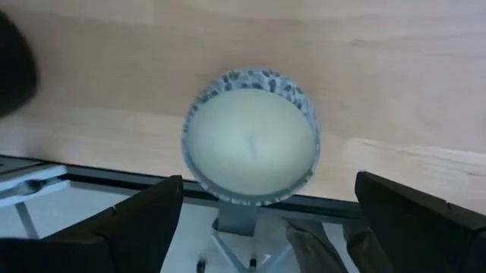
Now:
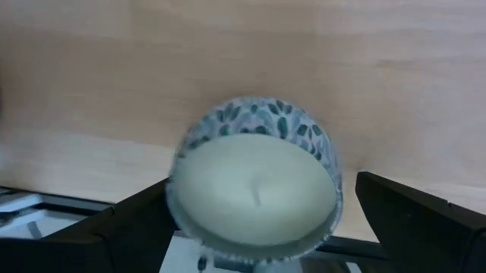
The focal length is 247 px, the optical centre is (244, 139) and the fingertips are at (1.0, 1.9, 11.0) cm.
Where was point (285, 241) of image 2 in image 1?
[276, 190]
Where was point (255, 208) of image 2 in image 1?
[251, 160]
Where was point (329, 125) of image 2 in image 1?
[312, 94]
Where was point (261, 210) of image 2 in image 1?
[256, 162]
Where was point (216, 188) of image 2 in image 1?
[219, 142]
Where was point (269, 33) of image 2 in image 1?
[264, 19]
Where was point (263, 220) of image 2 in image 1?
[257, 171]
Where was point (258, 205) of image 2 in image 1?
[255, 155]
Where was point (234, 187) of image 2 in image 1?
[233, 141]
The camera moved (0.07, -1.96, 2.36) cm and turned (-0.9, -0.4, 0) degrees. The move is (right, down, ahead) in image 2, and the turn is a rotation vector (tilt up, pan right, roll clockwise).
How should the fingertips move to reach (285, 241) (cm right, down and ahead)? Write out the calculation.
Match in image 1: (276, 190)
Lens distortion: small
Corrected for the turn = (276, 190) rotated by (0.9, 0.4, 0) degrees = (278, 186)
Shift in y = 186 - 241 = -55 px
Pixels from centre = 186 - 139 = 47 px
Depth = (focal length * move down - pixels from centre * move ahead) / shift = (247 * (-1.96) - 47 * 2.36) / (-55) = (-484.12 - 110.92) / (-55) = -595.04 / (-55) = 10.8 cm
Right of the camera = (x - centre x) * depth / focal length = (285 - 244) * 10.8 / 247 = 1.8 cm
Down from the camera = (y - centre y) * depth / focal length = (241 - 139) * 10.8 / 247 = 4.5 cm
From the fingertips = (right, down, depth) - fingertips = (1.8, 4.5, 10.8) - (1.0, 1.9, 11.0) = (0.8, 2.6, -0.2) cm
Between the fingers? no
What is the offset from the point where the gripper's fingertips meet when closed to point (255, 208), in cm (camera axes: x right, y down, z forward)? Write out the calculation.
Match in image 1: (251, 160)
Lens distortion: small
Corrected for the turn = (251, 160) rotated by (0.9, 0.4, 0) degrees = (253, 156)
Shift in y = 156 - 208 = -52 px
Pixels from centre = 156 - 139 = 17 px
Depth = (focal length * move down - pixels from centre * move ahead) / shift = (247 * (-1.96) - 17 * 2.36) / (-52) = (-484.12 - 40.12) / (-52) = -524.24 / (-52) = 10.1 cm
Right of the camera = (x - centre x) * depth / focal length = (255 - 244) * 10.1 / 247 = 0.4 cm
Down from the camera = (y - centre y) * depth / focal length = (208 - 139) * 10.1 / 247 = 2.8 cm
From the fingertips = (right, down, depth) - fingertips = (0.4, 2.8, 10.1) - (1.0, 1.9, 11.0) = (-0.6, 0.9, -0.9) cm
Between the fingers? yes
